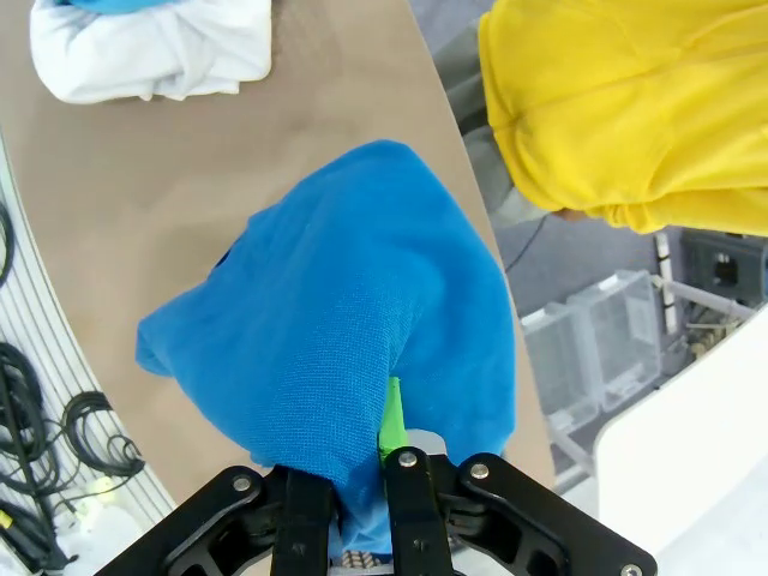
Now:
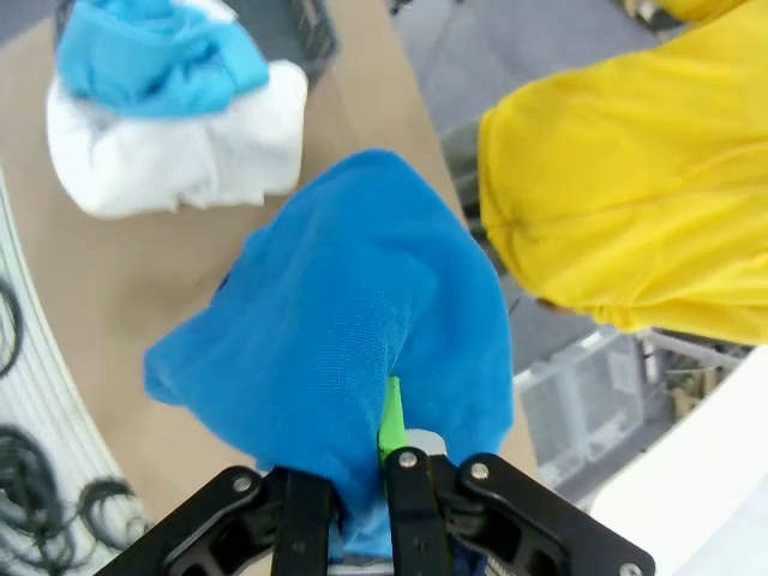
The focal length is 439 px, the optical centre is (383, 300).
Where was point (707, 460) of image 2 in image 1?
[724, 409]
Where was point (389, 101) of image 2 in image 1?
out of view
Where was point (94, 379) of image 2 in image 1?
[71, 280]
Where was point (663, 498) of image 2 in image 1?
[675, 446]
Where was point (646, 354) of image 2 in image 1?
[666, 304]
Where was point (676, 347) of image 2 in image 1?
[696, 297]
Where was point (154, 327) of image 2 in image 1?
[129, 222]
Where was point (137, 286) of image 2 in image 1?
[115, 182]
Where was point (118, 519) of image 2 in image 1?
[99, 435]
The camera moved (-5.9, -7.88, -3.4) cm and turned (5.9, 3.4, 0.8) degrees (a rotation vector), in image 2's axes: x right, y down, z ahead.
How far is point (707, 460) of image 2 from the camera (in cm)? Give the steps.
Match in image 1: (724, 409)
Lens distortion: too large to triangulate
Depth by eye ≈ 89.0 cm
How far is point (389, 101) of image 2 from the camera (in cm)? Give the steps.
Match in image 1: out of view, so can't triangulate
Depth by eye ≈ 55.9 cm
